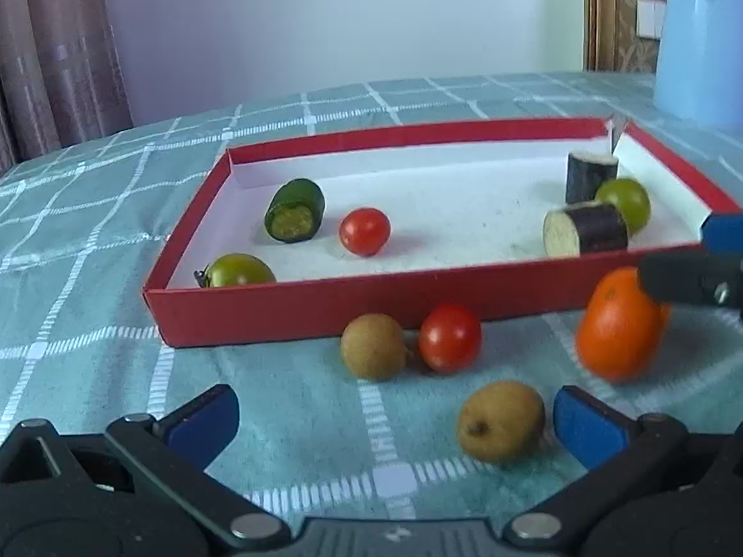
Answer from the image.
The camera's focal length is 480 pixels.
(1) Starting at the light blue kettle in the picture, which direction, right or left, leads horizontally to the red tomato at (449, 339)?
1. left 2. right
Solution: 1
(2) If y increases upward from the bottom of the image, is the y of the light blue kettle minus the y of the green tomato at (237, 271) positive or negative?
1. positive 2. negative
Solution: 1
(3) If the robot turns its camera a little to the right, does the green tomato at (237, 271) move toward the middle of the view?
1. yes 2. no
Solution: 2
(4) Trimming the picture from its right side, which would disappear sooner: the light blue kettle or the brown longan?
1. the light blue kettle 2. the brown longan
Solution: 1
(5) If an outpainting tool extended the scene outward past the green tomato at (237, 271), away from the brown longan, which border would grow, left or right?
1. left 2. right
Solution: 1
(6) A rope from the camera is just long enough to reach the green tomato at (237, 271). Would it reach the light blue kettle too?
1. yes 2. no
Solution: 2
